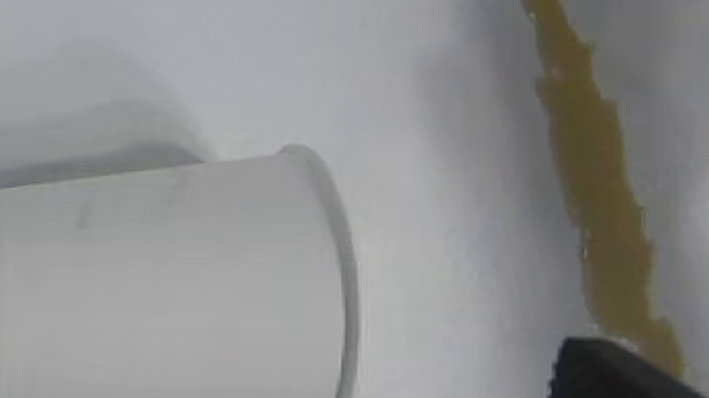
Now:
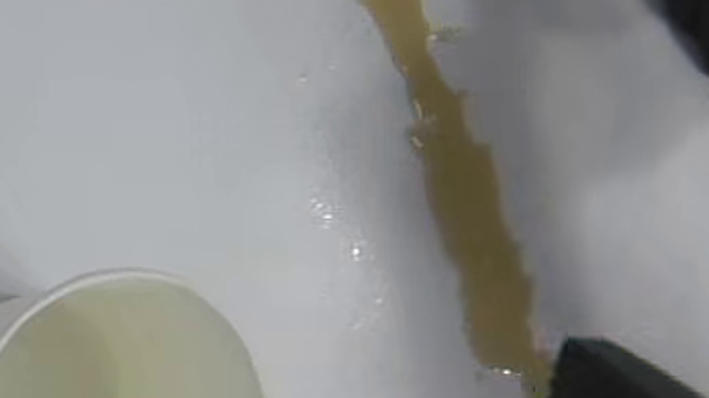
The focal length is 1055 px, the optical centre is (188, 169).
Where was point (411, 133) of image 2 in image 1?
[539, 82]
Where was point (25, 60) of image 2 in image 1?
out of view
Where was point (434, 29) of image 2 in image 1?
out of view
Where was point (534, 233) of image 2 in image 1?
[656, 198]
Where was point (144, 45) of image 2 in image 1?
out of view
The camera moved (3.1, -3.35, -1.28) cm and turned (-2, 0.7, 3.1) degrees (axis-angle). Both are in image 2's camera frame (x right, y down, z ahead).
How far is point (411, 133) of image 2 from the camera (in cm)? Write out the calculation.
Match in image 1: (539, 82)
Lens distortion: small
Corrected for the turn = (539, 82) rotated by (2, -0.7, -3.1) degrees = (520, 27)
Parallax in x = 520 - 411 = 109 px
Pixels from centre = 520 - 188 = 332 px
Depth = (focal length * move right - pixels from centre * move ahead) / parallax = (1055 * 3.1 - 332 * (-1.28)) / 109 = (3270.5 - (-424.96)) / 109 = 3695.46 / 109 = 33.9 cm
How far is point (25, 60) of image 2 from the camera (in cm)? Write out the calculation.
Match in image 1: out of view, so can't triangulate
Depth by eye ≈ 29.3 cm
